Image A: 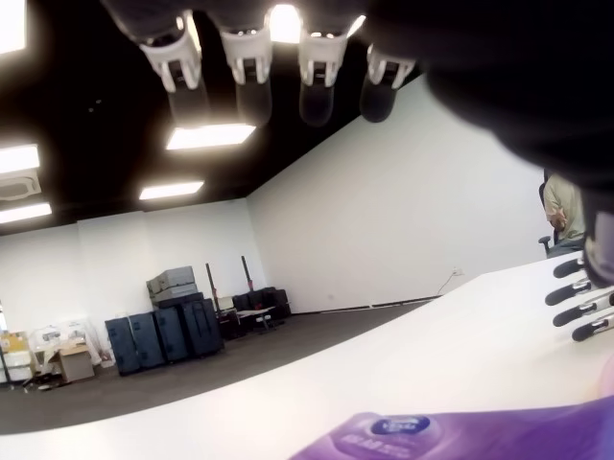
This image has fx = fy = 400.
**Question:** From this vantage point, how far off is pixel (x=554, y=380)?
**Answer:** 233mm

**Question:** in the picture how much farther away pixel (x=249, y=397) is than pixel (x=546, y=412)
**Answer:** 264mm

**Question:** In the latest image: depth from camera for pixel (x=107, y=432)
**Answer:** 372mm

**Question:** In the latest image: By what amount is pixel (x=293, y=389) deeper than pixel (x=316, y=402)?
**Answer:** 63mm

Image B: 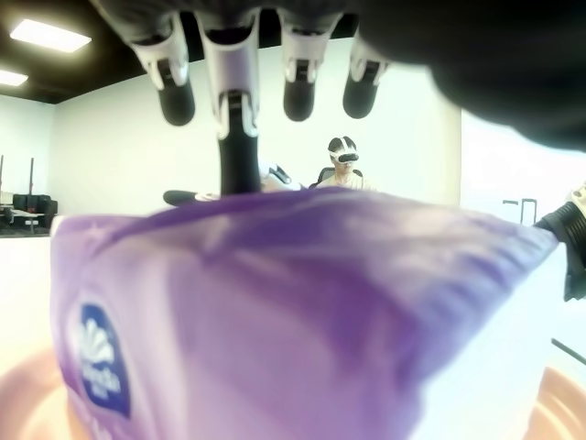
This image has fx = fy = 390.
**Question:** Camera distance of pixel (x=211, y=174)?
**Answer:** 4131mm

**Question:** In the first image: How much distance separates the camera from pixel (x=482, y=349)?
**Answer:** 387mm

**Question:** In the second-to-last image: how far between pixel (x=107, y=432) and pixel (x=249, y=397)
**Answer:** 187mm

